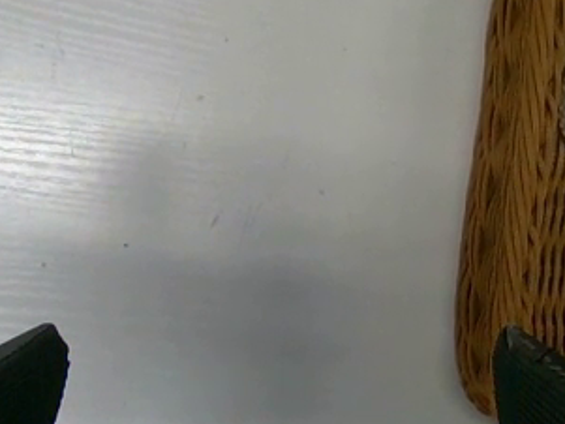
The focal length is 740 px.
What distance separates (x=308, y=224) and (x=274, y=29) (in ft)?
0.29

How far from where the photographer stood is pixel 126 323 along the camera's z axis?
12.82 inches

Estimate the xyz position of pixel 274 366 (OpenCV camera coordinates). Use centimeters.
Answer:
(-0.3, 7.2, 34.0)

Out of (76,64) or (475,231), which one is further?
(475,231)

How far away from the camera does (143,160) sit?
32.4 centimetres

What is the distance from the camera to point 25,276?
0.32 meters

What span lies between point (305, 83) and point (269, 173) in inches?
1.72

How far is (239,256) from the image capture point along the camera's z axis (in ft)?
1.10

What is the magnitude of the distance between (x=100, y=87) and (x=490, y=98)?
0.18 meters

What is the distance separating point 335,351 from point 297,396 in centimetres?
2.7

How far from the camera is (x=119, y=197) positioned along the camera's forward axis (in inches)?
12.70

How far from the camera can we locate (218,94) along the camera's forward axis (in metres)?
0.33

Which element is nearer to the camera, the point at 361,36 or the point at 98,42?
the point at 98,42

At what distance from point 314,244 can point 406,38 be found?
0.344 ft

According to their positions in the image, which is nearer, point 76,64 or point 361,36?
point 76,64

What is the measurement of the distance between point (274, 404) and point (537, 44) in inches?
7.64

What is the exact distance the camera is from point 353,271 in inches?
13.57

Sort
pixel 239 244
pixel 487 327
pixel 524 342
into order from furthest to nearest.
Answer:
pixel 239 244
pixel 487 327
pixel 524 342

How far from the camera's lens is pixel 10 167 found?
31.3cm

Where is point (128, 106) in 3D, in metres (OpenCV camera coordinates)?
(-0.066, -0.045, 0.322)

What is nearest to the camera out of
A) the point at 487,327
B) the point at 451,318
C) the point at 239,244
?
the point at 487,327

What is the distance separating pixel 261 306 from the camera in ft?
1.11

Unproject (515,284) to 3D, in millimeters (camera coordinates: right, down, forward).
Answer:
(94, 29, 292)
